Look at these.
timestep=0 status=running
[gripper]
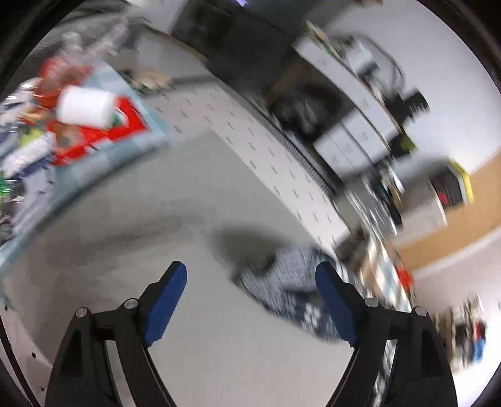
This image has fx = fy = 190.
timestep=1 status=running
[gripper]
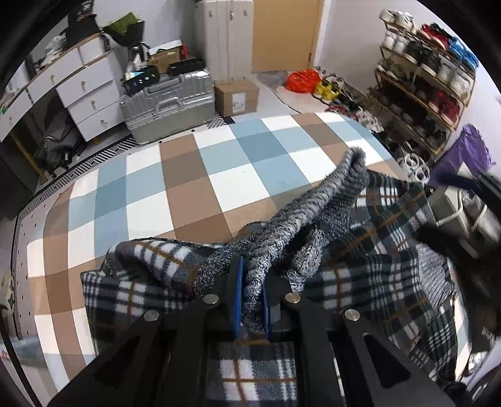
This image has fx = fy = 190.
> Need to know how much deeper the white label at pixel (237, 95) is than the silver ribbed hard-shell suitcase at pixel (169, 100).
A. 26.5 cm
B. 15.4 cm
B.
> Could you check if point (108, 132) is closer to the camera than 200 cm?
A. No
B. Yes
B.
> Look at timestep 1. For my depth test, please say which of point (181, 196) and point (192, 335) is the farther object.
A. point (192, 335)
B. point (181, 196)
B.
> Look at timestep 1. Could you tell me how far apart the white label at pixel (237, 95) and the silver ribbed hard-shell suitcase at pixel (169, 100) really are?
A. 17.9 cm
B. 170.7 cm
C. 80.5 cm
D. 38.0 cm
D.
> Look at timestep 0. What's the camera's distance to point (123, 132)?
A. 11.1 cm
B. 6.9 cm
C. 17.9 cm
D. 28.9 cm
D.
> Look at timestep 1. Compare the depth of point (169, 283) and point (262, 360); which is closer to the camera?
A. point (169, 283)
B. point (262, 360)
B.
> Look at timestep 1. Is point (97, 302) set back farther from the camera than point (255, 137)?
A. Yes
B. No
B.
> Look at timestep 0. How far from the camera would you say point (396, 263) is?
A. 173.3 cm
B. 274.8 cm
A.
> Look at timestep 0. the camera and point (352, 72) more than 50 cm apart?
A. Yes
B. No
A.
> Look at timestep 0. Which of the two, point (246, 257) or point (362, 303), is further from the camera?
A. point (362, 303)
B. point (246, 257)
B.
